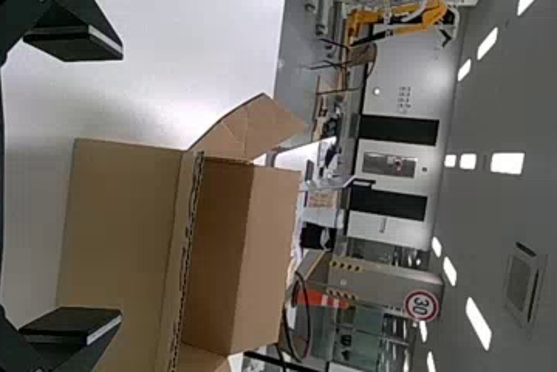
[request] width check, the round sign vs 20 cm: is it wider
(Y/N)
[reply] Y
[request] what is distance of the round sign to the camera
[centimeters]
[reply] 469 cm
